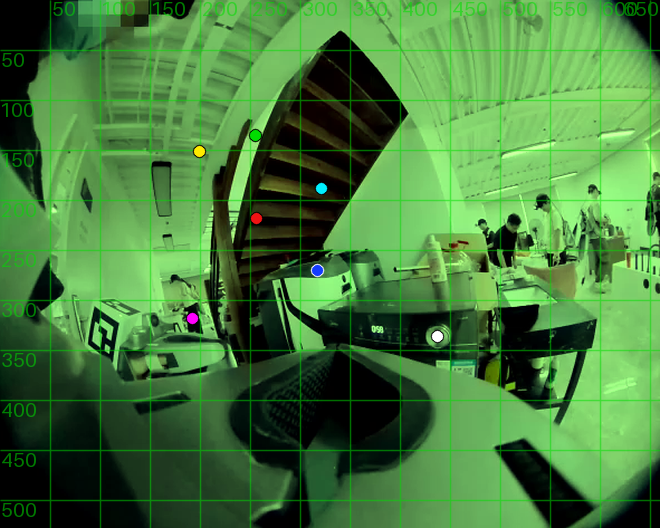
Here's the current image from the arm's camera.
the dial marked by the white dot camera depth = 0.37 meters
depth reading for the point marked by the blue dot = 1.03 meters
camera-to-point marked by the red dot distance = 1.55 meters
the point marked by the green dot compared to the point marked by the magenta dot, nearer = the point marked by the green dot
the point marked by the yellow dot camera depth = 1.27 meters
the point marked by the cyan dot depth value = 1.80 meters
